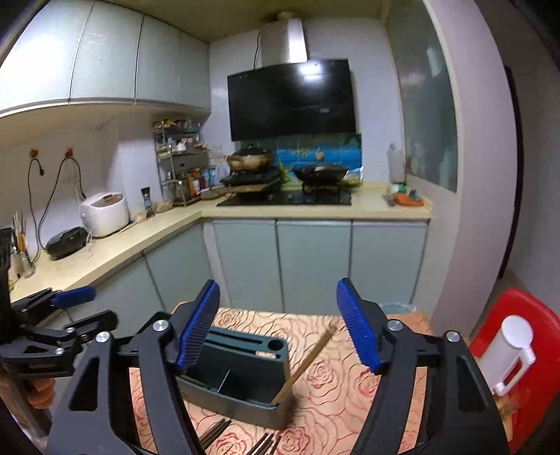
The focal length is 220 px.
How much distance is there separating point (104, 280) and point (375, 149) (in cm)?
164.2

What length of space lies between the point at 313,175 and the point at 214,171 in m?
0.86

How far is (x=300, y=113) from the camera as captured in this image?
1.24 meters

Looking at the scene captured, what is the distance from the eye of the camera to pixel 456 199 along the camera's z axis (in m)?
0.57

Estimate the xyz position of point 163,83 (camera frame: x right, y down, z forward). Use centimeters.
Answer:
(-71.2, -90.4, 96.7)

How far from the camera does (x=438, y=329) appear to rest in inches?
27.80

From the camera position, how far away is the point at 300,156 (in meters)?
1.45

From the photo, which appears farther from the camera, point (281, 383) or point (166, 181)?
point (166, 181)

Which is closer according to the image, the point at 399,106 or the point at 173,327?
the point at 173,327

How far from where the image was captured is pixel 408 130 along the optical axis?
108.0cm

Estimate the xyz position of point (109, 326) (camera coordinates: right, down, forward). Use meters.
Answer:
(-0.138, 0.079, 0.122)

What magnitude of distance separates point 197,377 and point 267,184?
1.07m

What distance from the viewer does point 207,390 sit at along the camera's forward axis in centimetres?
20.3

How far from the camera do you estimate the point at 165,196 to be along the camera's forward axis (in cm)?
132.7

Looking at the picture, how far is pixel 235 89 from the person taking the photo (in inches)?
49.90

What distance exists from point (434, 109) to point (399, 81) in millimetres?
604

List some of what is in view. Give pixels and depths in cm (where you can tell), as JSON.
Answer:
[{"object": "wooden chopstick", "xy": [304, 367]}, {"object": "dark green utensil holder", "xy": [244, 364], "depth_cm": 22.1}, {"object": "rice cooker", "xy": [104, 213], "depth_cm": 81.1}, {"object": "white jug", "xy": [511, 354]}]

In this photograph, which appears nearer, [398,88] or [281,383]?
[281,383]
